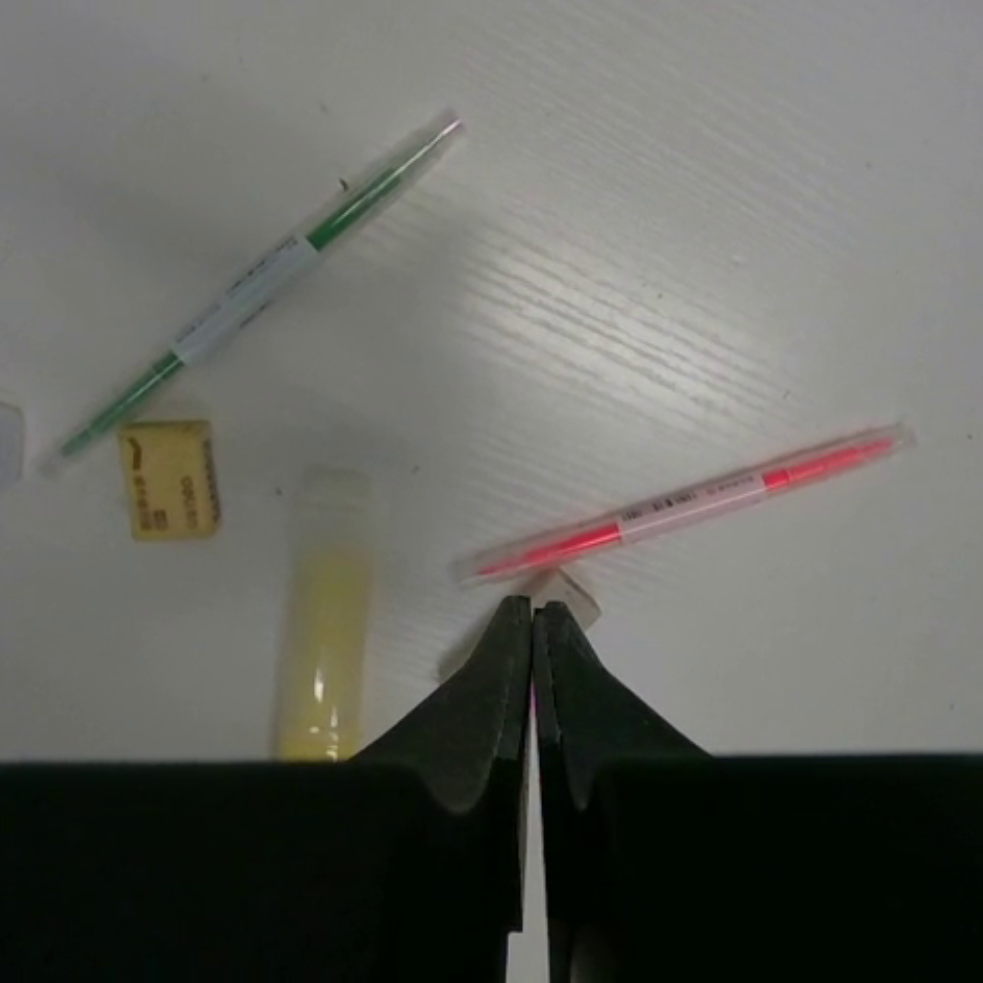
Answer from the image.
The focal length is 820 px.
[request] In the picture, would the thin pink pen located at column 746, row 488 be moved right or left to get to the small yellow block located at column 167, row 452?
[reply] left
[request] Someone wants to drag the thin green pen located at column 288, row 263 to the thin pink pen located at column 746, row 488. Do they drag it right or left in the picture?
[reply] right
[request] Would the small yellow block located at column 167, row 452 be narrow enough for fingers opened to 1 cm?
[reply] no
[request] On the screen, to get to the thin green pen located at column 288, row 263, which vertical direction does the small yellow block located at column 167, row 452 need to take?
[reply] up
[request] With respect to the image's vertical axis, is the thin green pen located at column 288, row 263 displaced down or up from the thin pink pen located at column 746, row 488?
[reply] up
